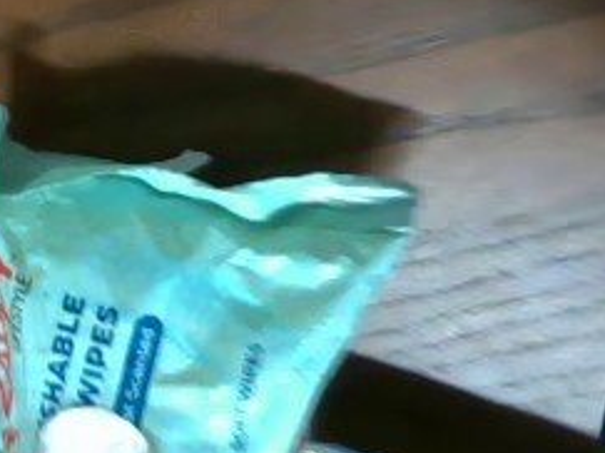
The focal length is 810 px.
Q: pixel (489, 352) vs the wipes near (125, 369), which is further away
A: Pixel (489, 352).
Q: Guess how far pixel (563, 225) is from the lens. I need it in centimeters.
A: 14 cm.
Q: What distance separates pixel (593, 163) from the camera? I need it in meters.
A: 0.13 m.
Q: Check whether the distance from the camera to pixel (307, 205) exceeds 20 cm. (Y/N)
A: N.
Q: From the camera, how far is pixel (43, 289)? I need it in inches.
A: 5 in.
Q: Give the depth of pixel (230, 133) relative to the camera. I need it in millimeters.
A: 141 mm.
